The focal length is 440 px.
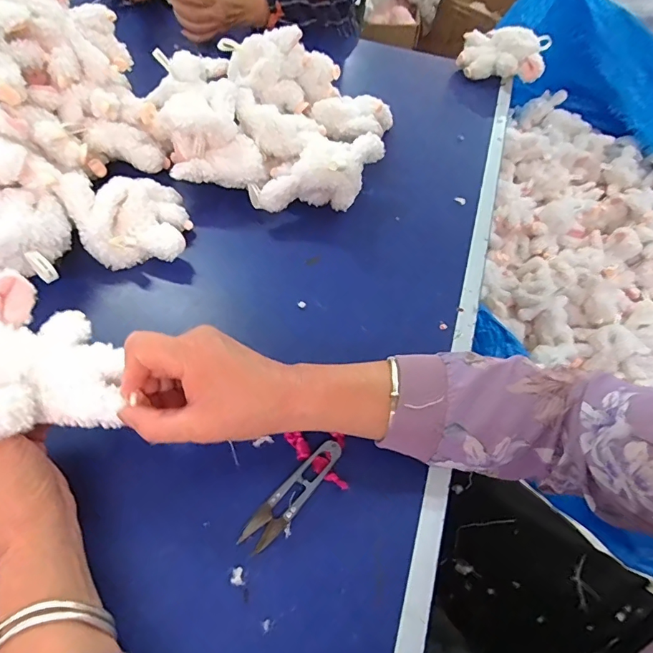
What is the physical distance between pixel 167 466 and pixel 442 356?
24.1cm

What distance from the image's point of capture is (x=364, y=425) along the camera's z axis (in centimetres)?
33.7

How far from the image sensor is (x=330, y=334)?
43.8 cm

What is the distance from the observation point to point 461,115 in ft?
2.12

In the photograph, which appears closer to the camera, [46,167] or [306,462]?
[306,462]

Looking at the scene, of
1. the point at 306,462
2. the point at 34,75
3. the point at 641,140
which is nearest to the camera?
the point at 306,462

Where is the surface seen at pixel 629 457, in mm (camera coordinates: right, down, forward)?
(194, 84, 285)

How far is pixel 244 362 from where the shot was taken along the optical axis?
0.31 m

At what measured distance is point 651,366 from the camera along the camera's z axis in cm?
93.2

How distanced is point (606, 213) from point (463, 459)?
102.7cm

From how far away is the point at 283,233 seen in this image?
1.650ft

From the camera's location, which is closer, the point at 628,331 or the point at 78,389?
the point at 78,389

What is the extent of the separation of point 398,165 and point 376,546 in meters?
0.47

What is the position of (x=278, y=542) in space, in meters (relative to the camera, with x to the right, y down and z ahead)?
(-0.036, 0.162, 0.334)

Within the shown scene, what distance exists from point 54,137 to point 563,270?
98.2 cm

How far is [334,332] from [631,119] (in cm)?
117.2

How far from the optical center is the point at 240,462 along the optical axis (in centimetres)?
36.5

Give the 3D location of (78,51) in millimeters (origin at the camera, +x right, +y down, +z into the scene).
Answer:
(-266, -295, 477)

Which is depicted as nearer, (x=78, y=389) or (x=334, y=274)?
(x=78, y=389)

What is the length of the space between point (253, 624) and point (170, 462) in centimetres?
13.4

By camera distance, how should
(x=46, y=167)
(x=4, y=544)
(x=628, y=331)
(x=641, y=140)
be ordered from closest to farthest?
(x=4, y=544) < (x=46, y=167) < (x=628, y=331) < (x=641, y=140)

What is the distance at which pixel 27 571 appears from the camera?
0.27m

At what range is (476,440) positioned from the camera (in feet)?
1.10
